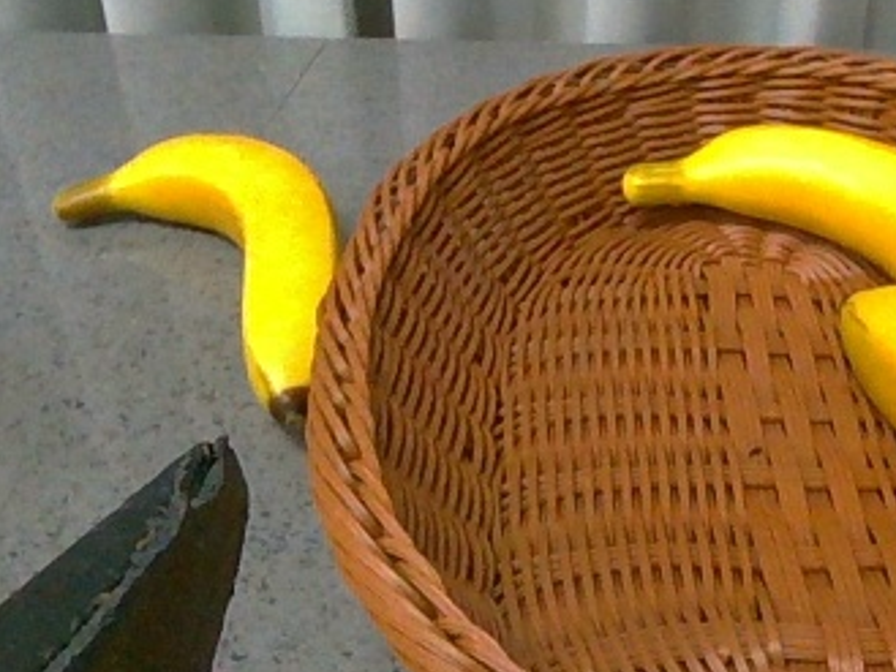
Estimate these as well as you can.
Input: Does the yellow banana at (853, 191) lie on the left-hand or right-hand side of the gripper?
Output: Right.
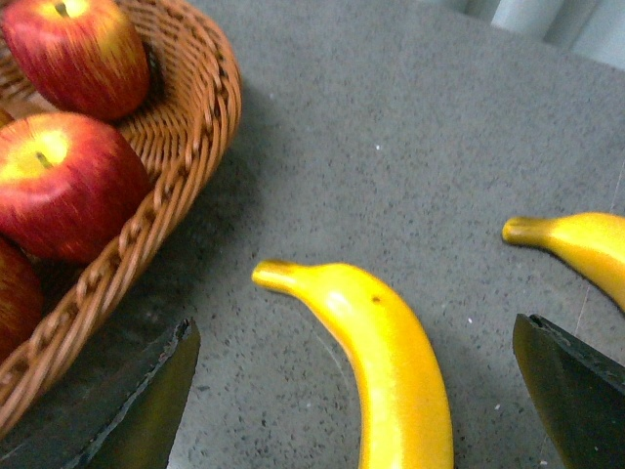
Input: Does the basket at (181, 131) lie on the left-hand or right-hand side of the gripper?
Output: Left.
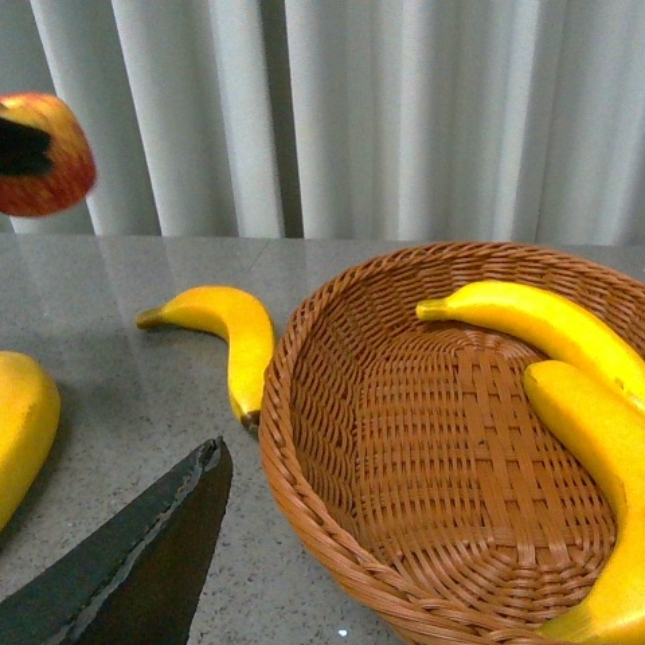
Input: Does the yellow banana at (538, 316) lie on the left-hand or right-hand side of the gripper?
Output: Right.
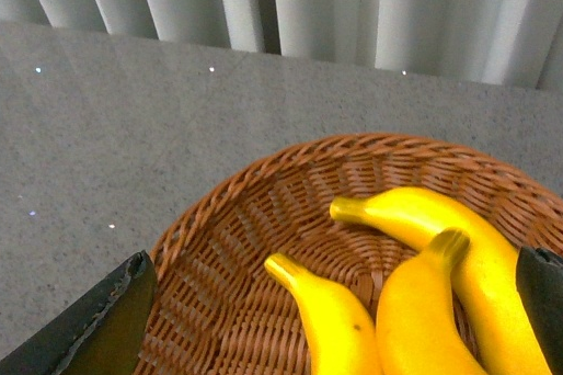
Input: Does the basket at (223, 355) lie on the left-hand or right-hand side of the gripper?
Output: Left.
